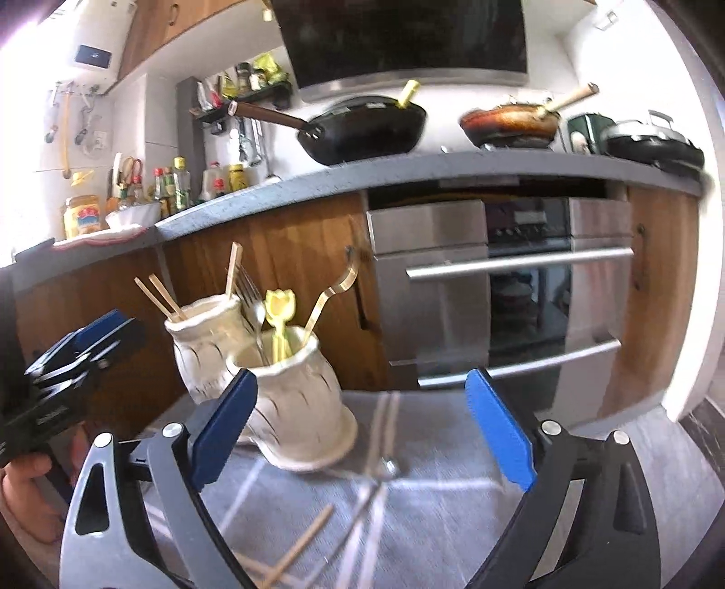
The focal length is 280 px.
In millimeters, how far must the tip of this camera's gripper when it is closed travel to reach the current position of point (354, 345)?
407

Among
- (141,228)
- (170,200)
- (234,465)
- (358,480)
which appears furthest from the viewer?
(170,200)

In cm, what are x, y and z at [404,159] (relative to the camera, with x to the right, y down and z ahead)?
(7.1, -21.5, 39.4)

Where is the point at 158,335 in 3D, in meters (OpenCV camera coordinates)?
(-0.444, 0.084, 0.498)

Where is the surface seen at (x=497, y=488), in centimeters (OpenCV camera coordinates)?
(11.3, 15.6, 16.6)

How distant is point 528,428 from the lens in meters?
0.066

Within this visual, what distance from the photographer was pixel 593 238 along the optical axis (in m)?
0.405

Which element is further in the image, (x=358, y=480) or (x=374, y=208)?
(x=374, y=208)

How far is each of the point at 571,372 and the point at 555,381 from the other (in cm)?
4.7

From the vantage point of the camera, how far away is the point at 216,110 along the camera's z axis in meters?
0.810

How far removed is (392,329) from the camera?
51.4cm

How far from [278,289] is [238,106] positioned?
38.4cm

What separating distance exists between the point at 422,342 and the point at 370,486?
0.344m

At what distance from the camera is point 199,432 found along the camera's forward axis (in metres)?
0.068

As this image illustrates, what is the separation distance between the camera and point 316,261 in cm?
49.1

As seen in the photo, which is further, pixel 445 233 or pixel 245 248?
pixel 245 248

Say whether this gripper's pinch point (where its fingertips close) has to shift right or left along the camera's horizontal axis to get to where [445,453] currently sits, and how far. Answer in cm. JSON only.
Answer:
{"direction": "right", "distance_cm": 7.7}

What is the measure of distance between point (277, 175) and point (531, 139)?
0.895 metres

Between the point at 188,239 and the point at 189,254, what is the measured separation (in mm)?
33

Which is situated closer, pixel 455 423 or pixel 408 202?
pixel 455 423

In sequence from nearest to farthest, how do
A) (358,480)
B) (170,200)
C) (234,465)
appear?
(358,480) → (234,465) → (170,200)

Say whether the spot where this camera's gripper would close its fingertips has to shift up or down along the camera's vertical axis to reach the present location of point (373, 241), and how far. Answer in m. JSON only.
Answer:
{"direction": "up", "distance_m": 0.131}

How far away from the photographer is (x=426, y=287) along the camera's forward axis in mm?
481

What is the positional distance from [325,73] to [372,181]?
0.728m

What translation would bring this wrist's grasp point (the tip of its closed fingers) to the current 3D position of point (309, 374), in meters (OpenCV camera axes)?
(-0.039, 0.023, 0.077)

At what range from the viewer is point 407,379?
544mm

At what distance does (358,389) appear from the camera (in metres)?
0.565
